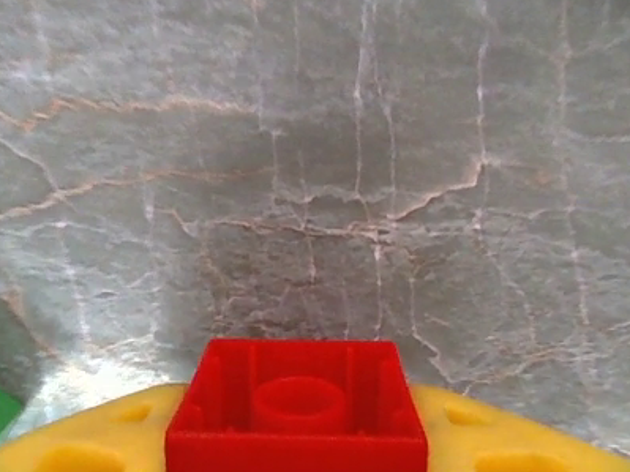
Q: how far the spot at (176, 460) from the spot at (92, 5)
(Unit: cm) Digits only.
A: 7.7
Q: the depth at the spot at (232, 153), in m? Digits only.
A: 0.110
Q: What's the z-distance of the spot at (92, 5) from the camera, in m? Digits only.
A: 0.104
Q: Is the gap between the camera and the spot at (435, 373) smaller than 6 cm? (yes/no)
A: No.
